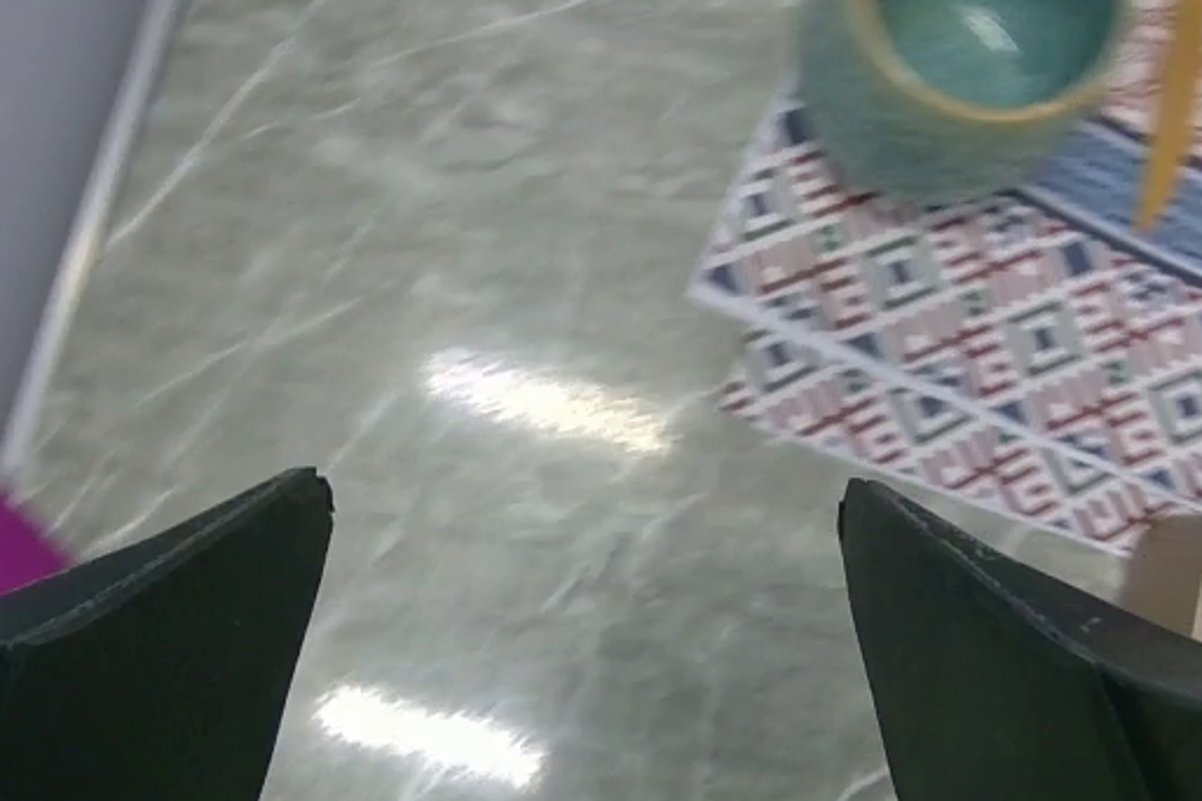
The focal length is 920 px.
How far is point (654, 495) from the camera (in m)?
0.35
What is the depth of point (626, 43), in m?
0.37
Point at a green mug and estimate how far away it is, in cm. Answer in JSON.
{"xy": [964, 19], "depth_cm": 35.9}
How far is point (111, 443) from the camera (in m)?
0.35
